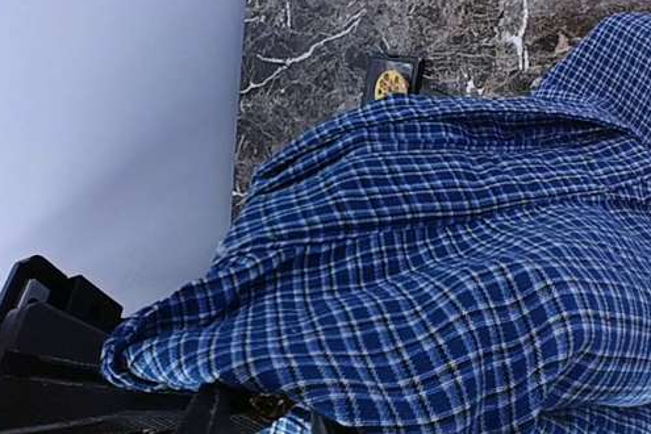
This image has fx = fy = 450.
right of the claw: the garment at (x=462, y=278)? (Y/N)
Y.
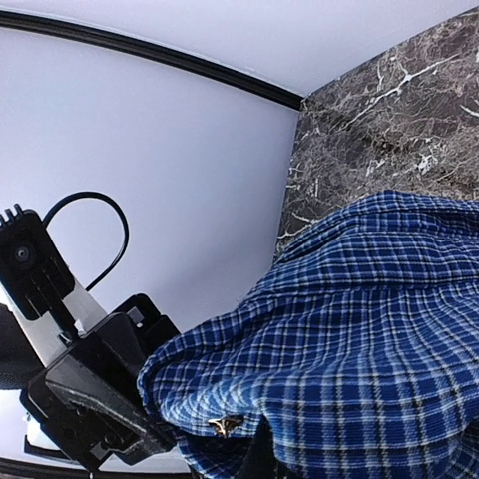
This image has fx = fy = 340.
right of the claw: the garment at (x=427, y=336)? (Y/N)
Y.
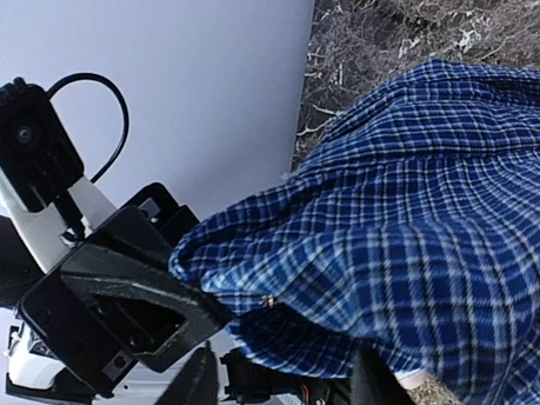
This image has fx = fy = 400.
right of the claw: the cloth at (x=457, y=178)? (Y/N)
Y.
